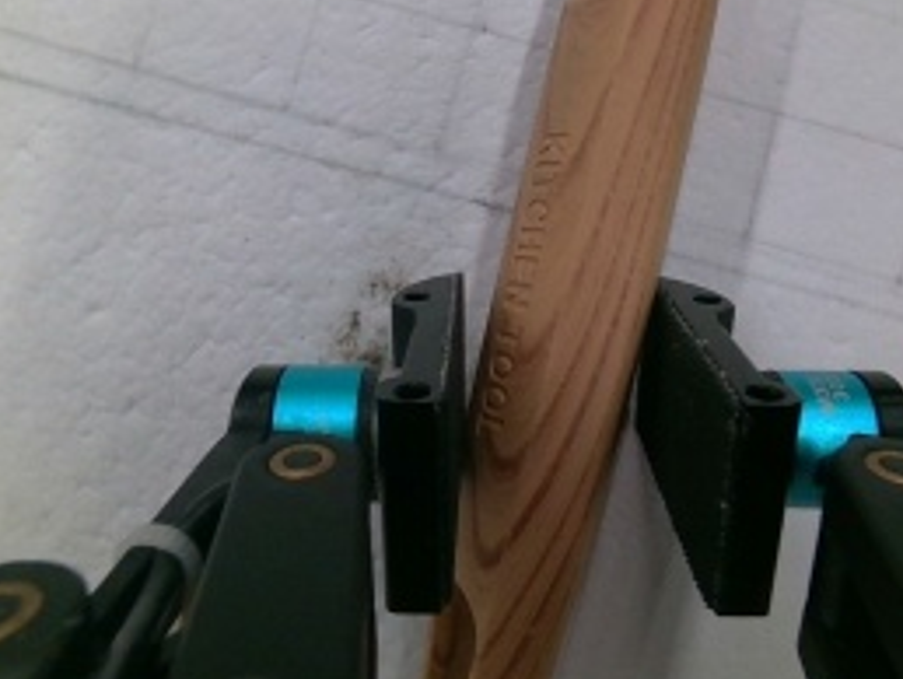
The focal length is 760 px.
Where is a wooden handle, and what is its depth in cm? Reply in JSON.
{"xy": [600, 187], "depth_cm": 8.8}
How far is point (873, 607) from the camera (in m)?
0.059
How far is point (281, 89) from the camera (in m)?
0.116
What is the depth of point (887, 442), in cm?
7.0
